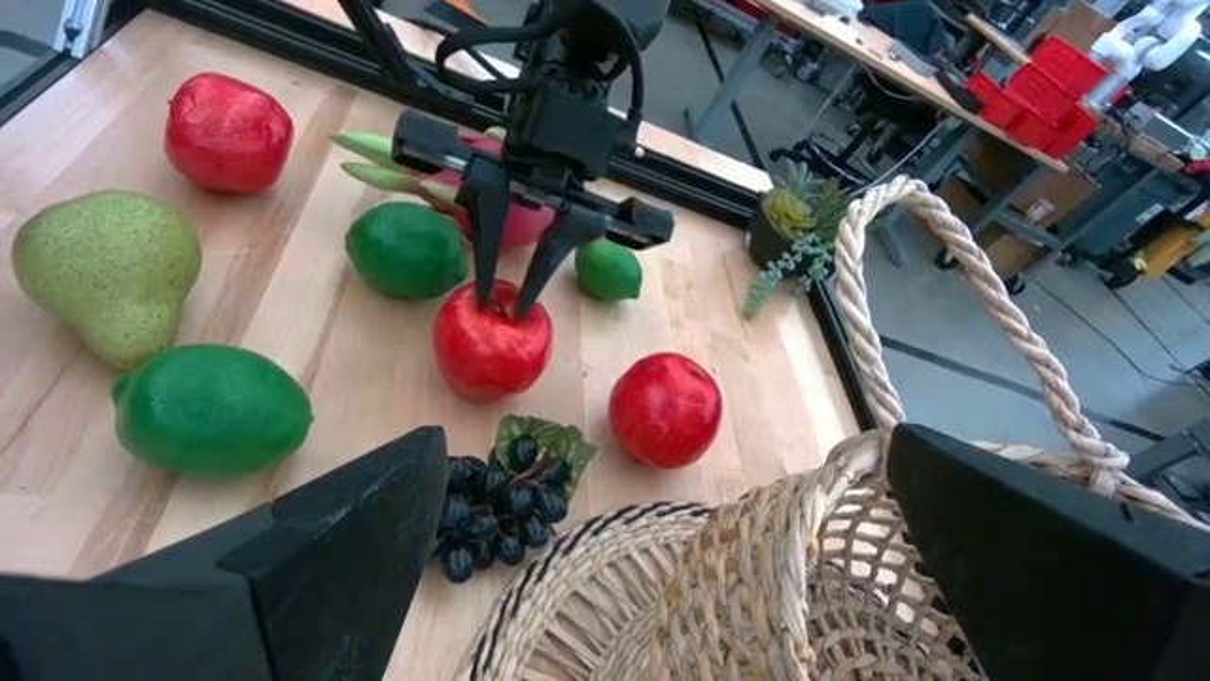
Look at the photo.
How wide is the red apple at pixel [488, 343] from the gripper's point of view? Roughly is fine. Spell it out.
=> Seven centimetres
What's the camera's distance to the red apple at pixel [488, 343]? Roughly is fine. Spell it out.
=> Thirty-eight centimetres
